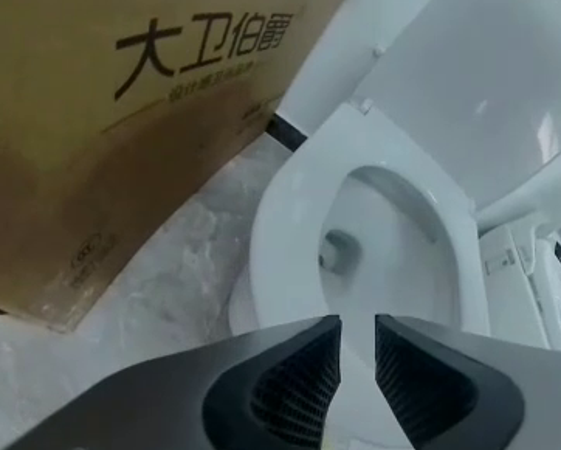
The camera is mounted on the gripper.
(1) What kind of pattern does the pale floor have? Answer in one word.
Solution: Marbled
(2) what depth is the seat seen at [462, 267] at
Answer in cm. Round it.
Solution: 29
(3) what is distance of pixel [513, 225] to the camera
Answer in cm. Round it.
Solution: 53
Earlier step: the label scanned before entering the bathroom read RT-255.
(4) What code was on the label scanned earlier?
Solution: The label scanned earlier read RT-255.
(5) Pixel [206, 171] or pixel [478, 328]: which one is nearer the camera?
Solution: pixel [478, 328]
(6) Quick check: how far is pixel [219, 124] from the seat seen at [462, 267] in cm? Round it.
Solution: 51
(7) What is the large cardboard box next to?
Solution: The cardboard box is next to the toilet.
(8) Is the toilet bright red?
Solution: No, the toilet is white.
